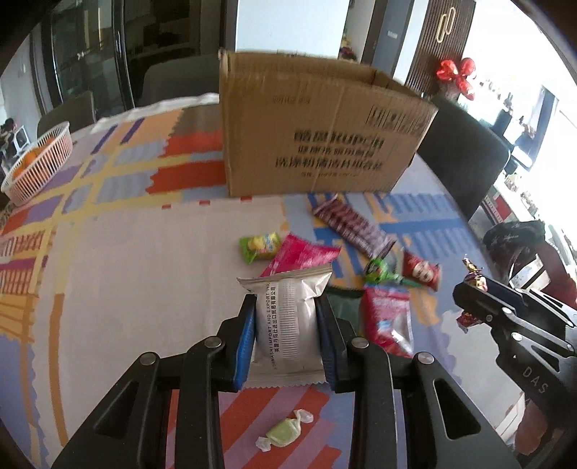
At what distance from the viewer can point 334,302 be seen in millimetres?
187

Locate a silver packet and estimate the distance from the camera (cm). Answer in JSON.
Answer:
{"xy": [285, 321], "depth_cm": 9.7}

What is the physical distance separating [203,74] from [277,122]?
58.8cm

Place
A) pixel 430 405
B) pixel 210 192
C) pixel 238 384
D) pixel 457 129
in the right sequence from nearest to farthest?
pixel 430 405
pixel 238 384
pixel 210 192
pixel 457 129

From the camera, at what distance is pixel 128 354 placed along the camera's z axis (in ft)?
0.476

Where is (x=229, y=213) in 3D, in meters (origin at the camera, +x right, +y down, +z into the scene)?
(-0.064, -0.036, 0.244)

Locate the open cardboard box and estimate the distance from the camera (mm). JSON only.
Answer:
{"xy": [317, 126], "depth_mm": 187}

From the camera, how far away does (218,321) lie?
177 mm

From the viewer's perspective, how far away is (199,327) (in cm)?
17.2

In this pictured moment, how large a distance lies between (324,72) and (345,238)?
24.3cm

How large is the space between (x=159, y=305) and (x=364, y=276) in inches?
7.91

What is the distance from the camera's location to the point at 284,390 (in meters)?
0.151

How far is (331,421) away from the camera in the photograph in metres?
0.137

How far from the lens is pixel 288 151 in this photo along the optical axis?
0.684 feet

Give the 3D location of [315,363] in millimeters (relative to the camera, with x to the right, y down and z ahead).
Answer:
(14, 56, 94)

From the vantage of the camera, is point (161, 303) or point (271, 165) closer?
point (161, 303)

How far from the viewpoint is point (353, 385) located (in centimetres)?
6.5

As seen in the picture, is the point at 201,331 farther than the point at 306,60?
No

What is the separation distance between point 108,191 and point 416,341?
445mm
